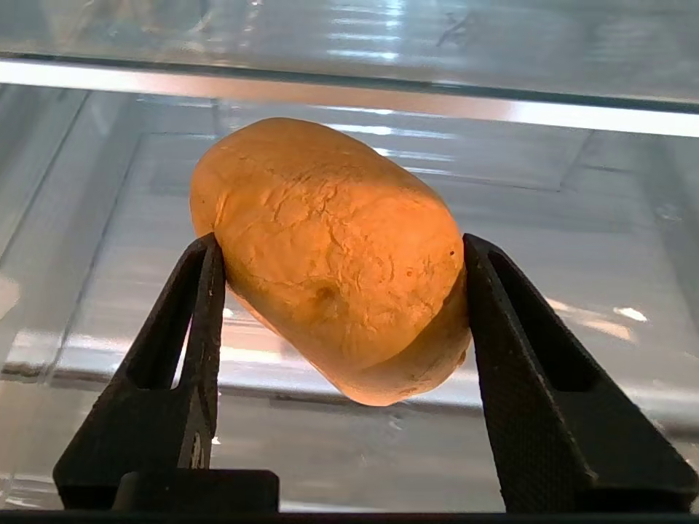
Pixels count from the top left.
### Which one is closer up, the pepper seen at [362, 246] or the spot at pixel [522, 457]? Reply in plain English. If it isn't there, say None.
None

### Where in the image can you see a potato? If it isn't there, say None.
[333, 255]

